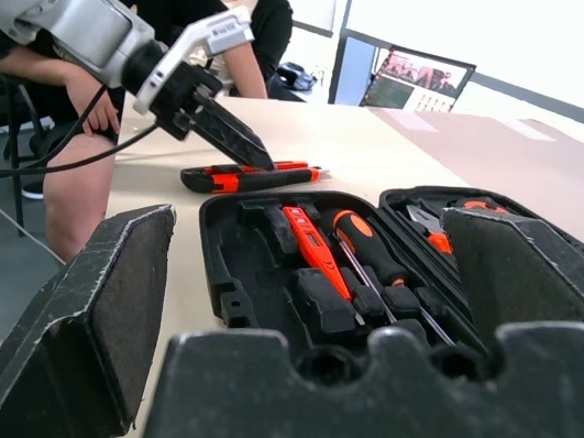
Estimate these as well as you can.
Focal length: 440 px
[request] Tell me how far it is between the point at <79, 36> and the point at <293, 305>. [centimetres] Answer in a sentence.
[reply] Measured in 3D, the distance from the point at <79, 36> to the point at <293, 305> is 23.8 centimeters.
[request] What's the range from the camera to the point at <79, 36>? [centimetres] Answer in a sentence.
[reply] The photo places the point at <79, 36> at a depth of 29.8 centimeters.
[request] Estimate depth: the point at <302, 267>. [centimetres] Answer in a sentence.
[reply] Measured from the camera, the point at <302, 267> is 29.8 centimeters away.
